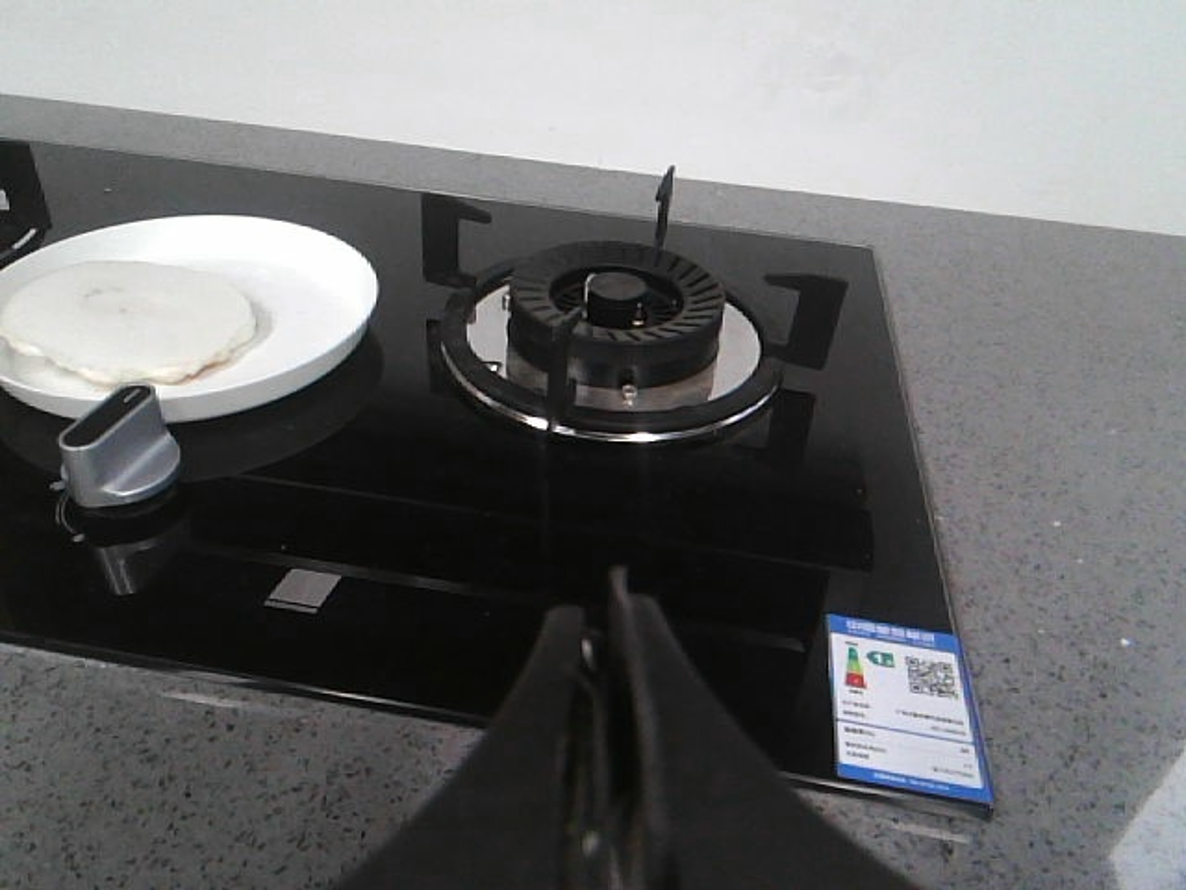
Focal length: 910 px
Query: Taking the off-white fried egg as the fixed target, in which direction, right or left, must the blue energy label travel within the frame?
Result: left
Query: Is the blue energy label narrow enough relative to a 7 centimetres gripper opening? (yes/no)
Result: yes
Query: In image coordinates, is the off-white fried egg located right or left of the white plate located at (319,279)?
Result: left
Query: The direction from the white plate located at (319,279) to the blue energy label in the image: down or up?
Result: down
Query: Seen from the camera, does the blue energy label appear closer or farther than the white plate located at (319,279)?
Result: closer
